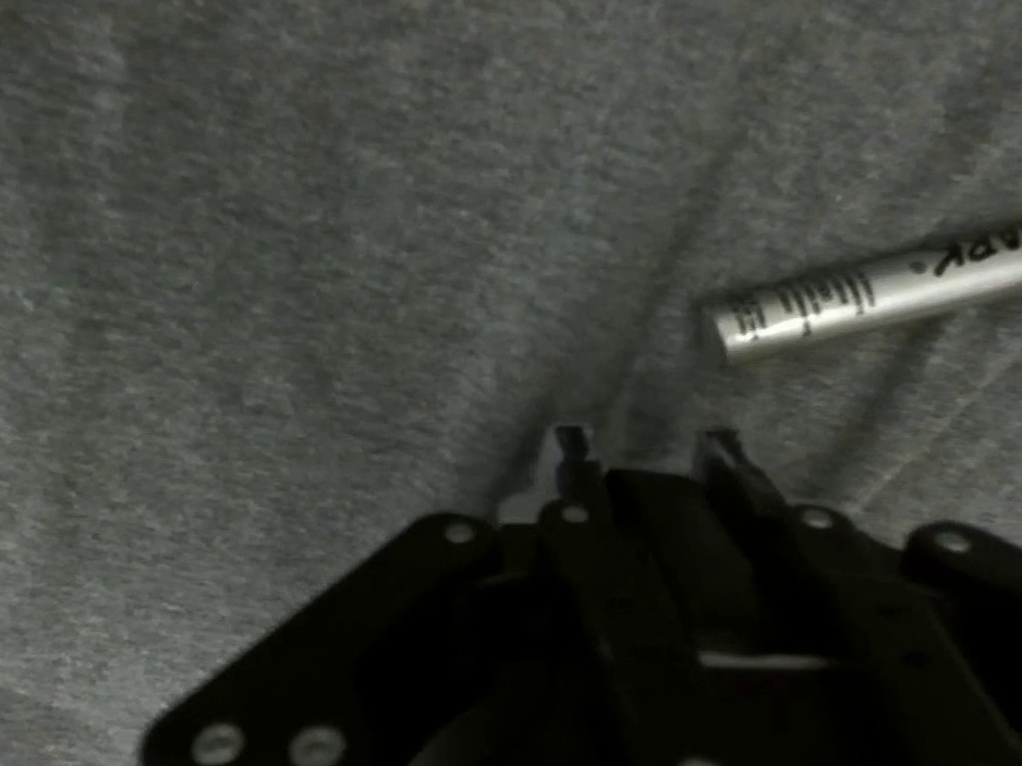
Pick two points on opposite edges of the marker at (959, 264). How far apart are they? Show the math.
Physical size ≈ 1.5 cm
Opposite edges: (953, 239), (970, 304)
Size in the image = √((970 − 953)² + (304 − 239)²) = 67 px
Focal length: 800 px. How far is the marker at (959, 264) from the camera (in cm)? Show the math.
Distance from the camera = focal length × physical size ÷ size in the image = 800 × 1.5 ÷ 67 = 17.9 cm
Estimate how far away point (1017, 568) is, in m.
0.11
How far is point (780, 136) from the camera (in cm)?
16.8
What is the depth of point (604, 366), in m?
0.18
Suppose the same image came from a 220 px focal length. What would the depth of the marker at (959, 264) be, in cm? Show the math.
Distance from the camera = focal length × physical size ÷ size in the image = 220 × 1.5 ÷ 67 = 4.9 cm
